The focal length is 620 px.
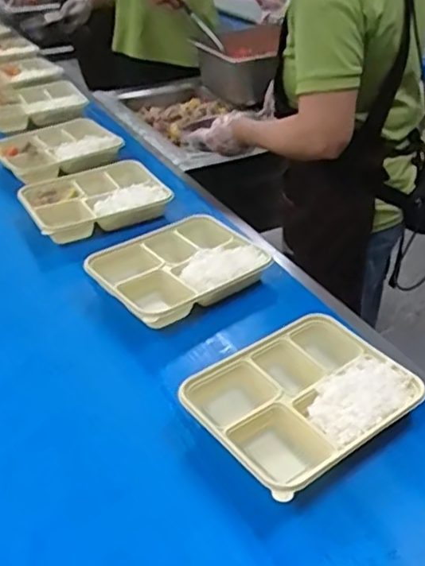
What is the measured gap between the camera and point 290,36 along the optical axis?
1037mm

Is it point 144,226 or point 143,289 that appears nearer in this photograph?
point 143,289

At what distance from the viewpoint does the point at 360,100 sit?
1032 millimetres

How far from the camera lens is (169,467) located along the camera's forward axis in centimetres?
71.4

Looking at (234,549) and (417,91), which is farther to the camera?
(417,91)

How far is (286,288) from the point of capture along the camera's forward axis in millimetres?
954

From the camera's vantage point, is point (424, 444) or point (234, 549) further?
point (424, 444)

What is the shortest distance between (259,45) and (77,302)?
101.7 cm

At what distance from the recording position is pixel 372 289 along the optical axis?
4.089 ft

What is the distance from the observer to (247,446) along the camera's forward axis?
70.8 centimetres

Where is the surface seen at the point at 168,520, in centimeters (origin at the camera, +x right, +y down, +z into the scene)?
(-4.8, 25.9, 66.0)

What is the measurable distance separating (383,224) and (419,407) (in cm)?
52.6

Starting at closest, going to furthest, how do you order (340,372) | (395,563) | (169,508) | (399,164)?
(395,563) < (169,508) < (340,372) < (399,164)

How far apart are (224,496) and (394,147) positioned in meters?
0.730

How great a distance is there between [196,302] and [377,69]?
0.483 meters

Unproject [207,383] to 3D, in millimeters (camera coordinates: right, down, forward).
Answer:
(-6, 124, 753)

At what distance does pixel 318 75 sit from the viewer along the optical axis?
1.016 metres

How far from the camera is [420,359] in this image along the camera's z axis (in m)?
0.988

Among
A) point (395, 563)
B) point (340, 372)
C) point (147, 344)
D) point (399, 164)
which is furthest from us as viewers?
point (399, 164)

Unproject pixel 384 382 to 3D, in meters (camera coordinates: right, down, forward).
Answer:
(0.207, 0.120, 0.727)

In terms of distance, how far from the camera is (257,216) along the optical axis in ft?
5.212

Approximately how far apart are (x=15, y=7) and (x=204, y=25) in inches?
40.28

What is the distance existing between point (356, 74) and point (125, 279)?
48.0cm
